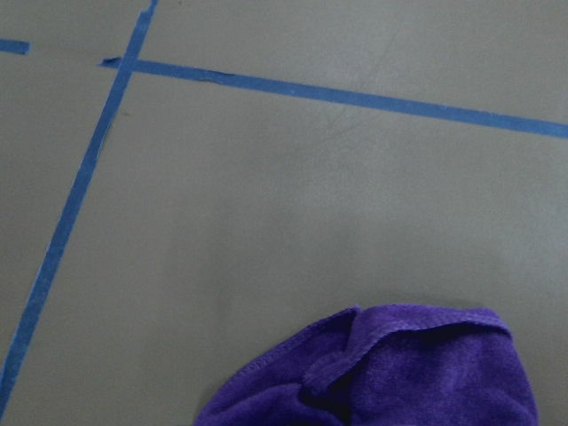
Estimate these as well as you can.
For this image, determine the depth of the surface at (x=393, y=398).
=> About 183 mm.
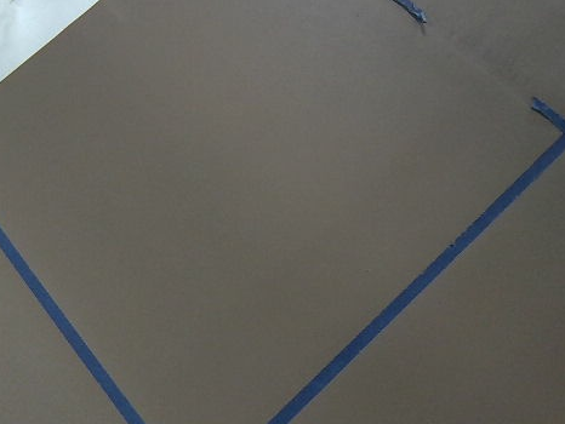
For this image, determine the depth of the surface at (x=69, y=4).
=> About 671 mm.
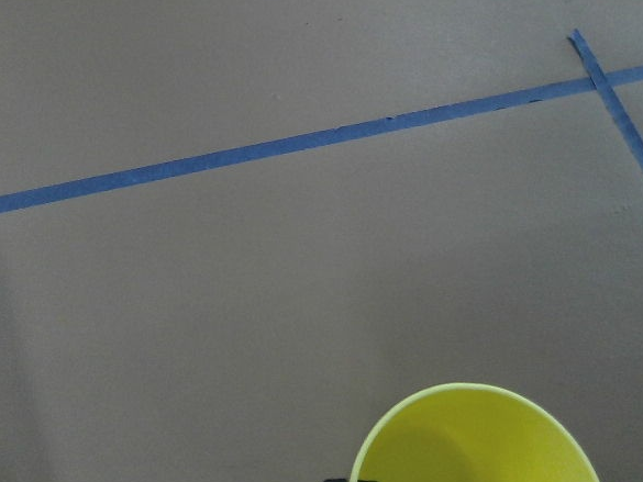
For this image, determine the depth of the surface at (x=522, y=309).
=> About 259 mm.
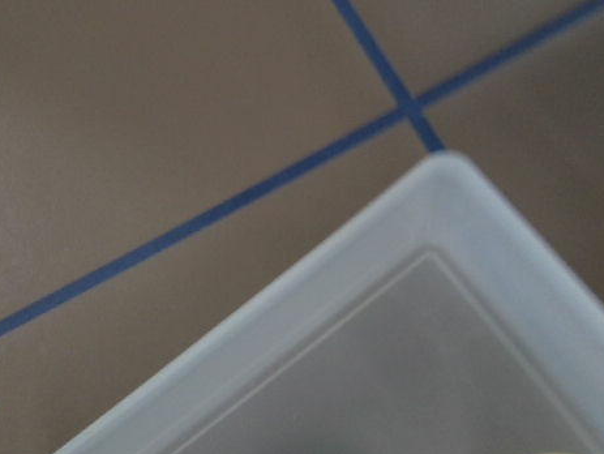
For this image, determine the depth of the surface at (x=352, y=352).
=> About 381 mm.
